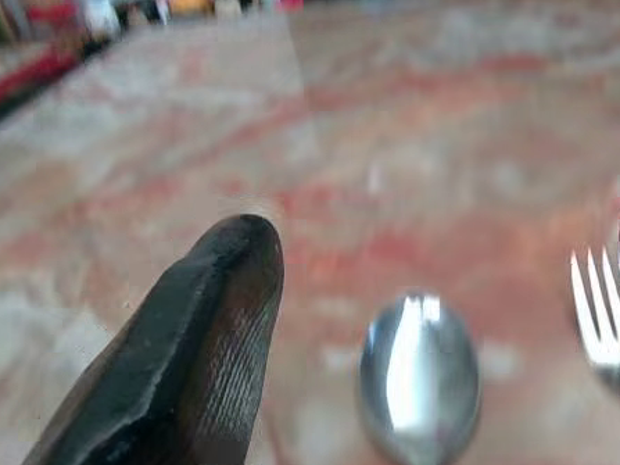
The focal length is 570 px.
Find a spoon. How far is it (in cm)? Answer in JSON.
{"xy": [419, 382], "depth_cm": 18.0}
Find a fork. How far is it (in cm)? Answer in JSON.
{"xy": [616, 324], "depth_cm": 20.7}
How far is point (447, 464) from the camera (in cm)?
17.0
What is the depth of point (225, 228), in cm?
9.2
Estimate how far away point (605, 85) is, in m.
0.414
